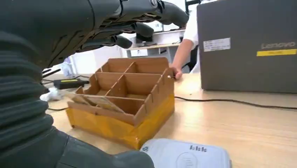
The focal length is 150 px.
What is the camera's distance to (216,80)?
1.438 ft

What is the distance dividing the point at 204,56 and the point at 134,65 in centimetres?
19.5

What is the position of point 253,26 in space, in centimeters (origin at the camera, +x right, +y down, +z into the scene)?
(23.9, -14.2, 35.0)

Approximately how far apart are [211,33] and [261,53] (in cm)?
12.9

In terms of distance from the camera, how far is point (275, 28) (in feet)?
1.107

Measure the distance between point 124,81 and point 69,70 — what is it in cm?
77.9

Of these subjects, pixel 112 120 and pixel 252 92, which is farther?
pixel 252 92

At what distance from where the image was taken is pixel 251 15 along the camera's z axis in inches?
13.55

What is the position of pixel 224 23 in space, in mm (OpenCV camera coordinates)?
(179, -157, 371)

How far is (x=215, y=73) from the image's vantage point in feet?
1.415

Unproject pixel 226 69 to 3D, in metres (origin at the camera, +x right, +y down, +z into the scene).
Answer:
(0.205, -0.048, 0.413)

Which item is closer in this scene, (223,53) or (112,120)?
(112,120)

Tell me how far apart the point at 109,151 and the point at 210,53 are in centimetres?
34.4

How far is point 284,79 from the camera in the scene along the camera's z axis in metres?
0.371

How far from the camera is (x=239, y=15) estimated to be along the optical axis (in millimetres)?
352

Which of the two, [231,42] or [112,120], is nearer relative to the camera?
[112,120]

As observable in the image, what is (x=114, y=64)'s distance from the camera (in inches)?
16.84

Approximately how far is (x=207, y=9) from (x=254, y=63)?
18.2 centimetres

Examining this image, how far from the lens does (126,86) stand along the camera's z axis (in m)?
0.366

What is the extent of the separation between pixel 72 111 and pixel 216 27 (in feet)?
1.320

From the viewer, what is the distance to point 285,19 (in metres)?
0.325
